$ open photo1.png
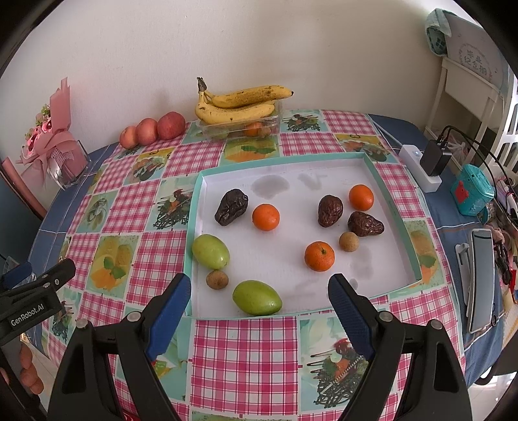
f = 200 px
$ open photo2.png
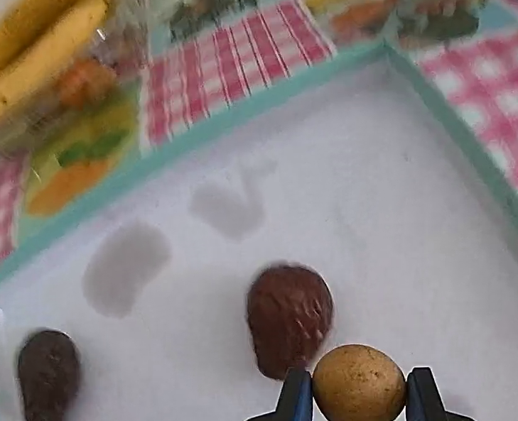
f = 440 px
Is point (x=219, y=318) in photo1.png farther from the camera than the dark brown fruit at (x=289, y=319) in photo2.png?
yes
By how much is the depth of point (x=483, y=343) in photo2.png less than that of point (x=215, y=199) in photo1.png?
17.2 cm
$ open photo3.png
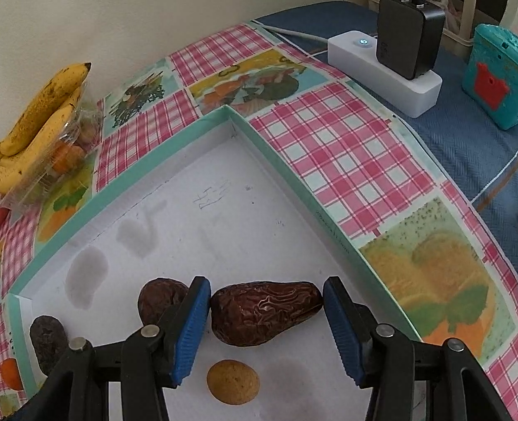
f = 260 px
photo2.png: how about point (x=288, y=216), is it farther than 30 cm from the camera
no
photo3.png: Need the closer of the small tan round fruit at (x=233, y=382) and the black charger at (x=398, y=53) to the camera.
the small tan round fruit
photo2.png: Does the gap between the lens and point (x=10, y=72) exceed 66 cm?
no
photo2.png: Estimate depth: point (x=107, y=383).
19.7 cm
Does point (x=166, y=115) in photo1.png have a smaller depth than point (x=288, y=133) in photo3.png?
no
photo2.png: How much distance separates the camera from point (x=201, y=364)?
18.4 cm
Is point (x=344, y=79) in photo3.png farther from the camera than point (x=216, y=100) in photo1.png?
no
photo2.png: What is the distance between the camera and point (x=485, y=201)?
16.6 cm
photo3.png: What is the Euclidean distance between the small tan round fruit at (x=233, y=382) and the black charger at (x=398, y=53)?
23.7 cm
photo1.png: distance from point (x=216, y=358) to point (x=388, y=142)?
54.4 cm
